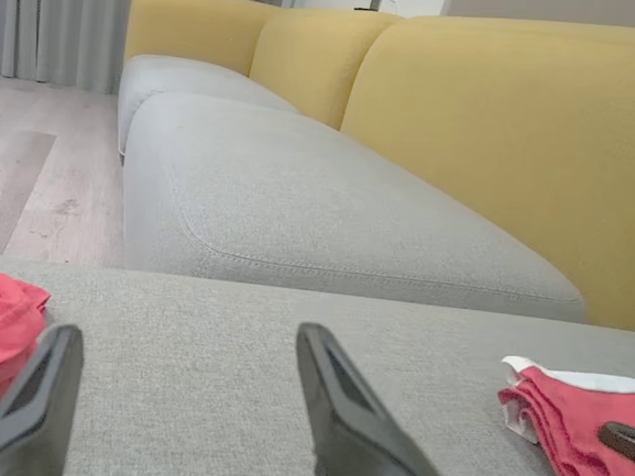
(1) Camera-to-surface at (508, 6) range?
Solution: 1.66 m
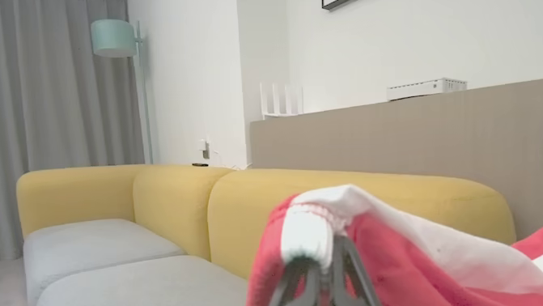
(2) Camera-to-surface at (70, 7) range?
Solution: 3.52 m
